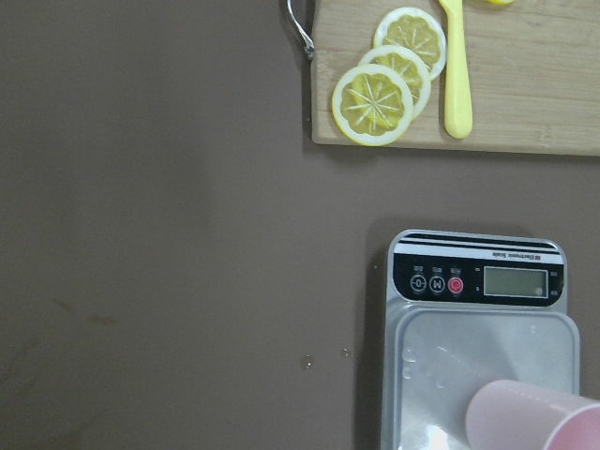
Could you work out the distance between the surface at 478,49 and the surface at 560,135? About 96 mm
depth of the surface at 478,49 About 336 mm
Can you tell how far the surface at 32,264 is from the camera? About 288 mm
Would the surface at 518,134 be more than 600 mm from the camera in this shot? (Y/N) N
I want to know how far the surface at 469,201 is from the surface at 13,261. About 332 mm
